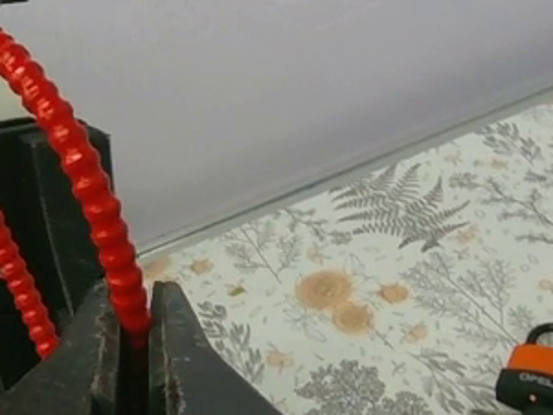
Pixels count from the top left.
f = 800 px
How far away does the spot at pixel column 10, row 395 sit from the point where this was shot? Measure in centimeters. 9
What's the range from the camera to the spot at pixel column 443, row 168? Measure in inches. 29
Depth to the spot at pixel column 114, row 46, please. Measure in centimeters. 71
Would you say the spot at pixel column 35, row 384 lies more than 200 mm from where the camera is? no
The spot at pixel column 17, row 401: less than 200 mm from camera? yes
